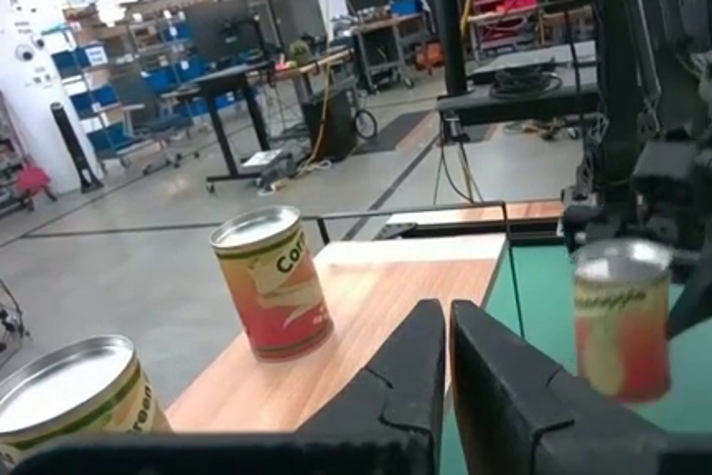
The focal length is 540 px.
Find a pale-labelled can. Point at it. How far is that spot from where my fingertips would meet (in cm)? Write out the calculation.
Where the fingertips would meet: pixel (446, 322), depth ~ 11.0 cm
Pale-labelled can: pixel (620, 264), depth ~ 37.0 cm
Forward = object depth - fingertip depth = 37.0 - 11.0 = 26.0 cm
Right of the fingertips ~ 14.5 cm
Down from the fingertips ~ 0.5 cm
Straight-line distance = sqrt(forward**2 + right**2 + down**2) = sqrt(26.0**2 + 14.5**2 + 0.5**2) = 29.8 cm
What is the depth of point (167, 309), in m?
2.745
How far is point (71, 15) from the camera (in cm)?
515.3
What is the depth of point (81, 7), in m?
5.170
